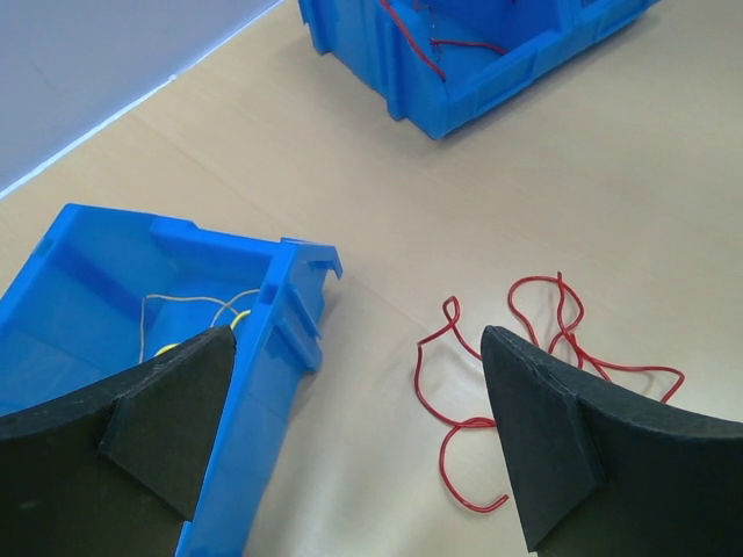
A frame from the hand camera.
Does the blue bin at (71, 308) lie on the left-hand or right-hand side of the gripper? left
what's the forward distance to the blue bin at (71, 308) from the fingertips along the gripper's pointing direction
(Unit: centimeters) 8.3 centimeters
